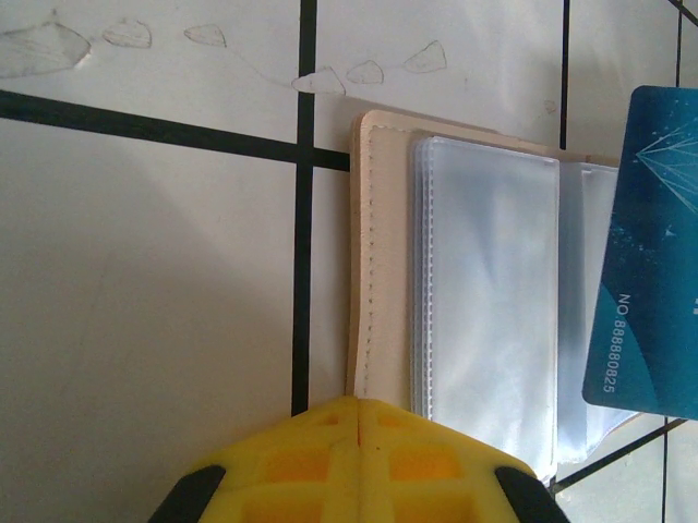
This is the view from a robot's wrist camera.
**Determine where the blue credit card lies with respect to the gripper's fingertips, reporting x, y, z in mm with camera axes x right, y down, z forward.**
(77, -11, 20)

